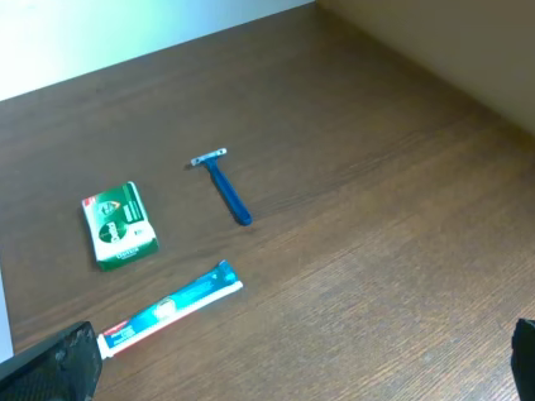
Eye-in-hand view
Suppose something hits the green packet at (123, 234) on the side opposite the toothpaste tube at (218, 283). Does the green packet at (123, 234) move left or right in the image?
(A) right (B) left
(A) right

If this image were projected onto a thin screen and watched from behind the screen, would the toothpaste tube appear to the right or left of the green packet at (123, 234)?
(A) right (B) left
(B) left

